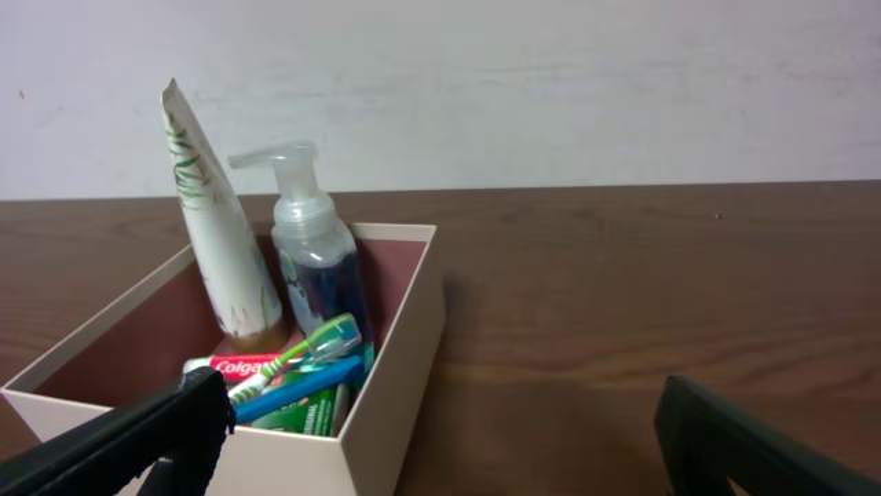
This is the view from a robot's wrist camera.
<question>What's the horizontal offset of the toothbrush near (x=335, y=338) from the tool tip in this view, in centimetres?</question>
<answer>7.0 centimetres left or so.</answer>
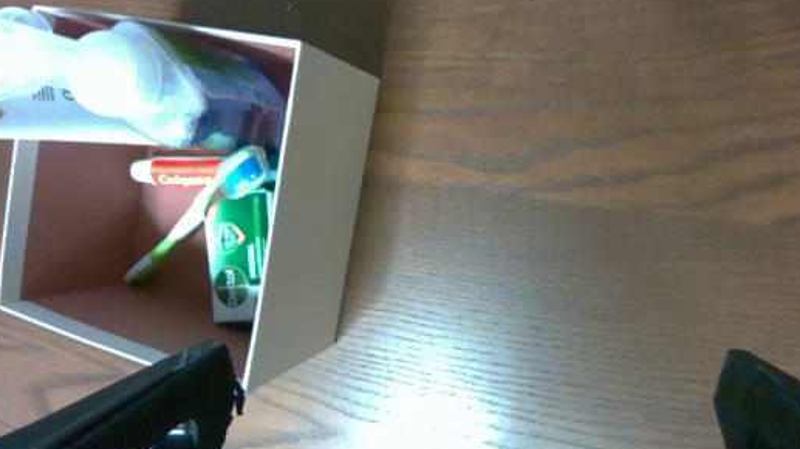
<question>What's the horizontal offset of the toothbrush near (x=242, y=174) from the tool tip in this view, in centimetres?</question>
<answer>14.2 centimetres left or so.</answer>
